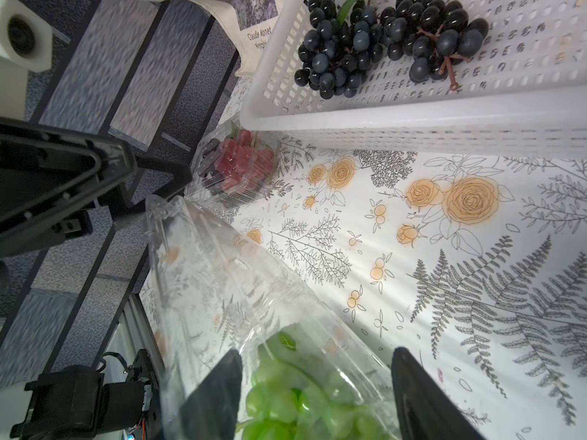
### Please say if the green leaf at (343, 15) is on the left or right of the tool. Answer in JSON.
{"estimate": "right"}

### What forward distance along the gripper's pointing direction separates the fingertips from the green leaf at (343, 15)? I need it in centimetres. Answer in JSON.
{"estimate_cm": 29.6}

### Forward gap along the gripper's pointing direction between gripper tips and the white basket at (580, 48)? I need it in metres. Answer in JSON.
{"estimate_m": 0.160}

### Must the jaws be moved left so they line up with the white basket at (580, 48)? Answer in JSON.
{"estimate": false}

